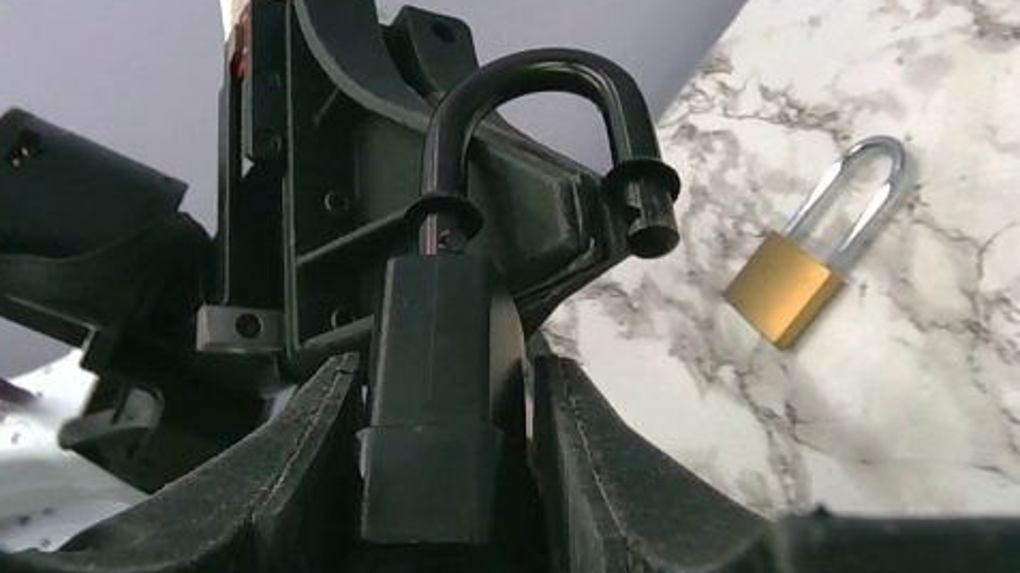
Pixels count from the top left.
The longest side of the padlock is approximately 11.3 cm.
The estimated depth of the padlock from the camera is 41.9 cm.
